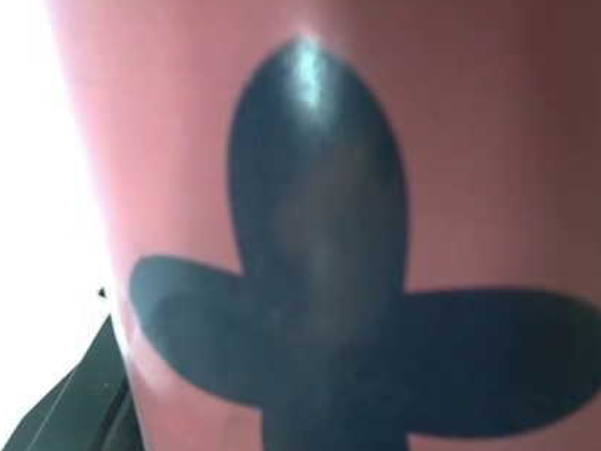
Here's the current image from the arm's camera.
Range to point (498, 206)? 4.0 centimetres
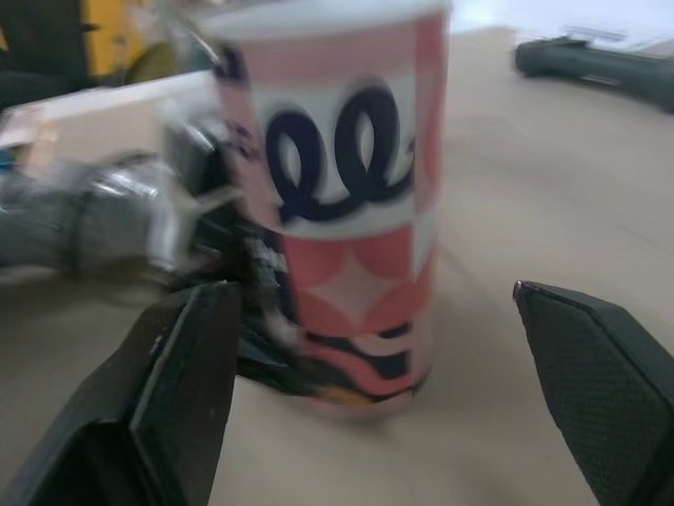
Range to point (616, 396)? 6.5 centimetres
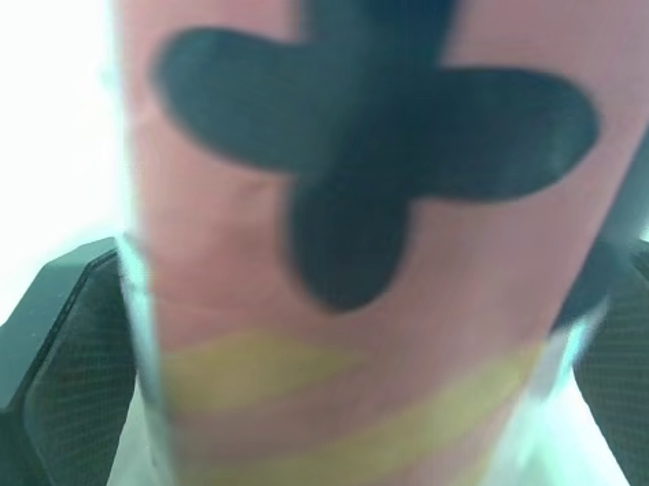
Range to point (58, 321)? 6.2 centimetres
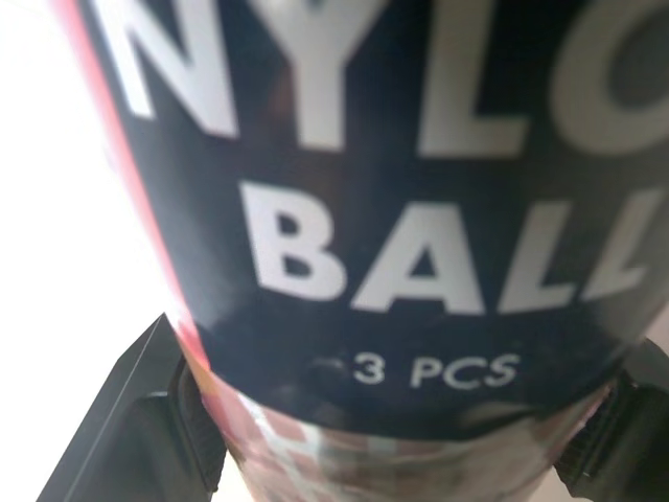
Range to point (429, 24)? 2.9 centimetres
